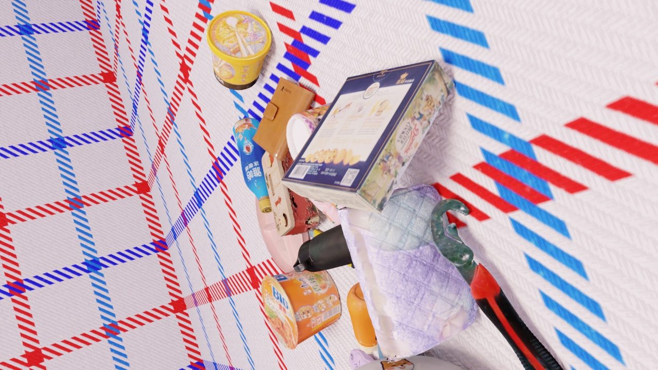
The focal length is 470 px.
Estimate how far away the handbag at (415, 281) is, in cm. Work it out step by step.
Opposite edges: (394, 191), (442, 341)
Real span parallel to the image plane ≈ 19.8 cm
Span in the image = √((442 - 394)² + (341 - 191)²) = 157 px
Depth = focal length × real span / span in the image = 470 × 19.8 / 157 = 59.3 cm
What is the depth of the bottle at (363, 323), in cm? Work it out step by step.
Opposite edges: (354, 285), (376, 356)
Real span parallel to the image plane ≈ 12.5 cm
Span in the image = √((376 - 354)² + (356 - 285)²) = 74 px
Depth = focal length × real span / span in the image = 470 × 12.5 / 74 = 79.4 cm
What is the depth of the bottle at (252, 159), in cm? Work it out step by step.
Opposite edges: (244, 118), (263, 212)
Real span parallel to the image plane ≈ 20.1 cm
Span in the image = √((263 - 244)² + (212 - 118)²) = 96 px
Depth = focal length × real span / span in the image = 470 × 20.1 / 96 = 98.4 cm
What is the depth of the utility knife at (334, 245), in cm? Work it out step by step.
Opposite edges: (309, 248), (348, 248)
Real span parallel to the image plane ≈ 7.2 cm
Span in the image = 348 - 309 = 39 px
Depth = focal length × real span / span in the image = 470 × 7.2 / 39 = 86.8 cm
